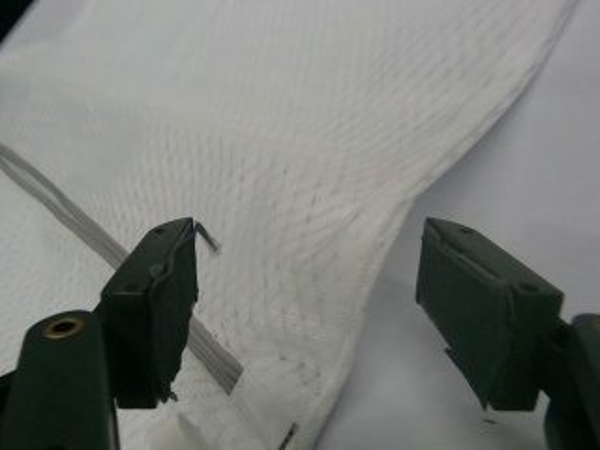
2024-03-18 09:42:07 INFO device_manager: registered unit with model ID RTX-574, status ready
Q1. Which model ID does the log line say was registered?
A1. The registered model ID is RTX-574.

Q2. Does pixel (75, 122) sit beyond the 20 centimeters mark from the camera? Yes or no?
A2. Yes

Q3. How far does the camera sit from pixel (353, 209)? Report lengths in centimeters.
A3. Somewhere near 14.0 centimeters.

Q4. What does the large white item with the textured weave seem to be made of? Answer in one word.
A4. Fabric

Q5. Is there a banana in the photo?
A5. No, there is no banana in the photo.

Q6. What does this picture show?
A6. A close-up of two dark gripper fingers over a white textured cloth with a grey strip on it, lying on a plain pale surface.

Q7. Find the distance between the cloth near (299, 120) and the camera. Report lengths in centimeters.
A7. Close to 18.6 centimeters.

